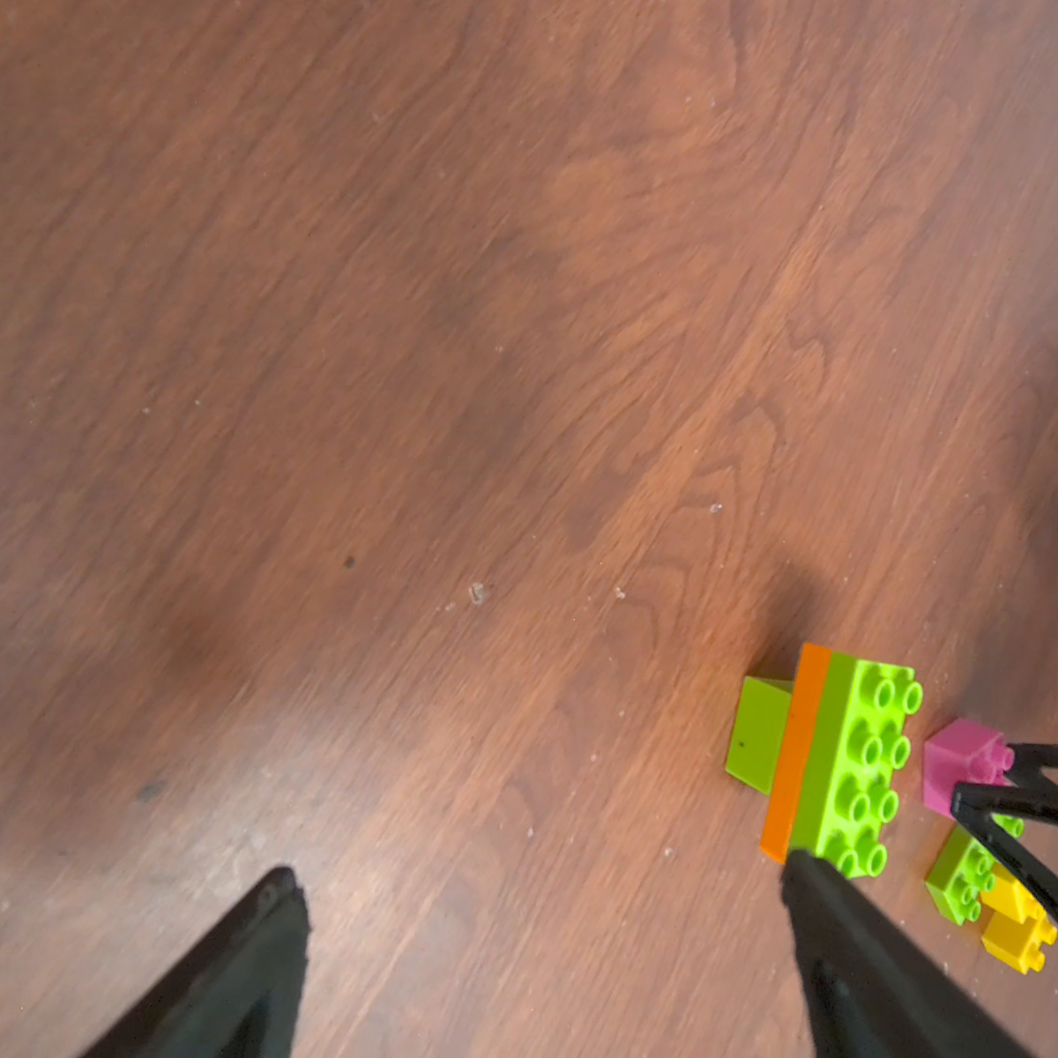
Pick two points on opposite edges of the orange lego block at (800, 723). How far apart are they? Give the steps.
Actual span ~ 6.4 cm
Opposite edges: (771, 857), (817, 646)
Apparent span = sqrt((817 - 771)**2 + (857 - 646)**2) = 216 px
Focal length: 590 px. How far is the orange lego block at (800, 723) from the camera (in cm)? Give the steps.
Depth = focal length * actual span / apparent span = 590 * 6.4 / 216 = 17.5 cm
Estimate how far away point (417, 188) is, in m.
0.134
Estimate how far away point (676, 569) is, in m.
0.186
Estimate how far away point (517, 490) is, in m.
0.155
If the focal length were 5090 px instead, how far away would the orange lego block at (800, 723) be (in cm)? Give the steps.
Depth = focal length * actual span / apparent span = 5090 * 6.4 / 216 = 150.8 cm
